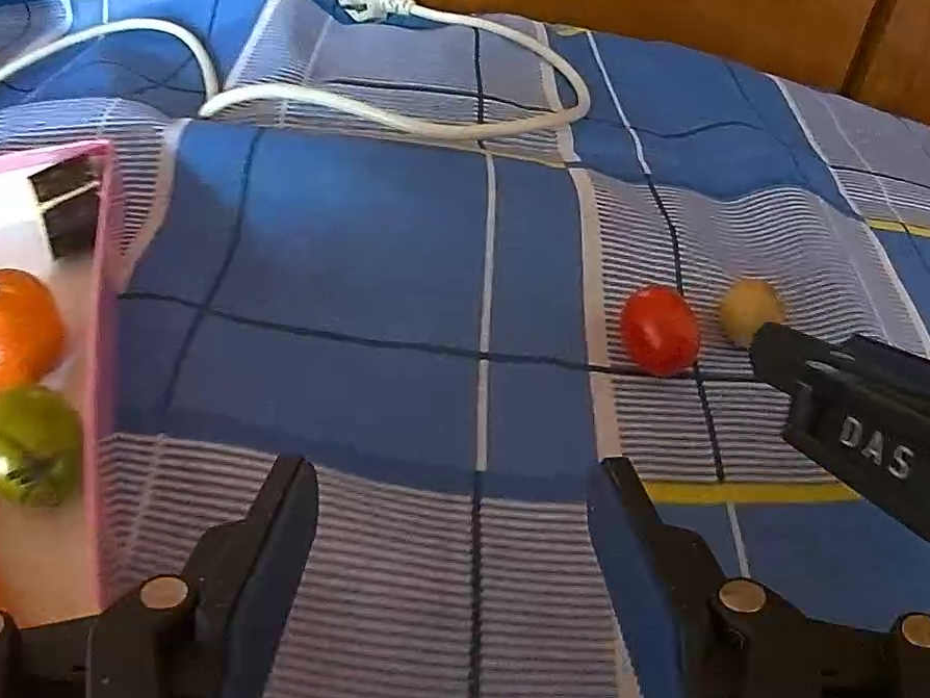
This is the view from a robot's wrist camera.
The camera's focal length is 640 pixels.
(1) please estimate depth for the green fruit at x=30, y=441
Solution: 13.1 centimeters
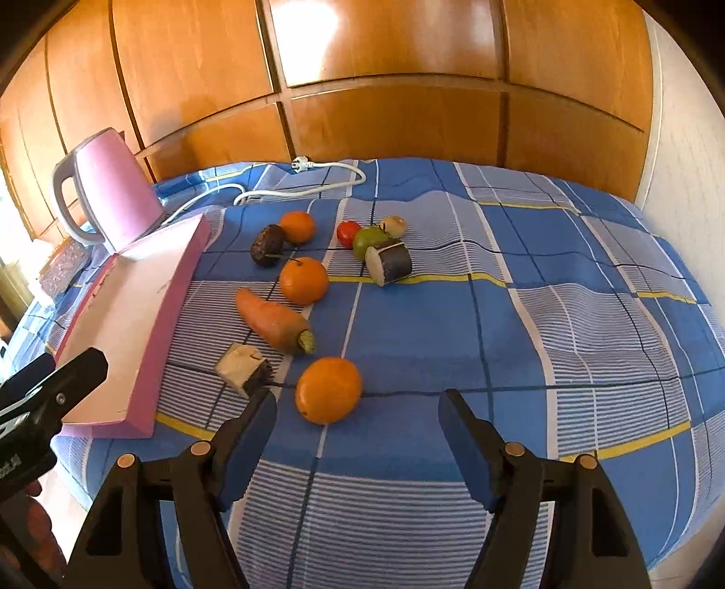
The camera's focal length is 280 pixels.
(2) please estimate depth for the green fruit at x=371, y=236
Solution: 23.6 centimeters
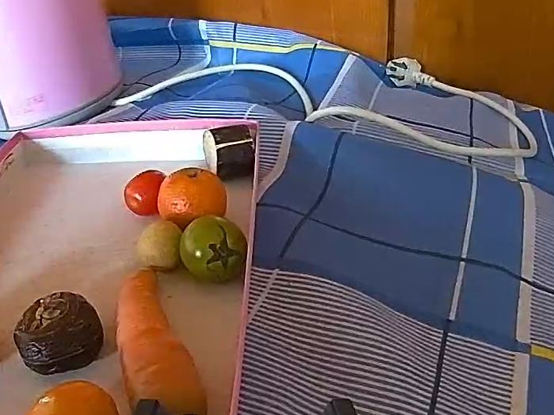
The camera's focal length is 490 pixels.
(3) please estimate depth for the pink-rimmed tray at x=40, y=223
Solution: 28.9 centimeters
